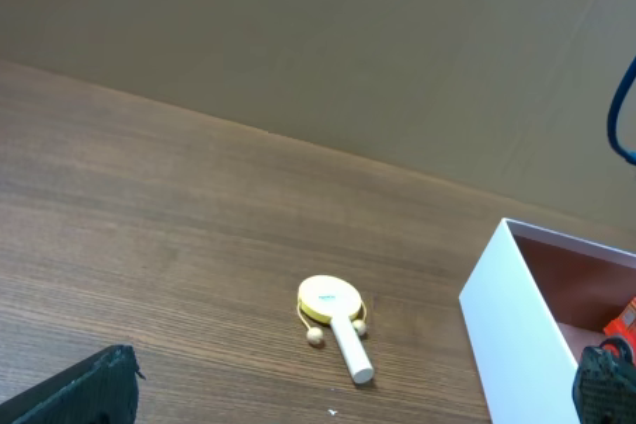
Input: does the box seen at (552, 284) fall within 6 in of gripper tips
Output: No.
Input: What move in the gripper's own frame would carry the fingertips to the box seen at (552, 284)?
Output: 6.6 in to the right, 6.4 in down, 10.2 in forward.
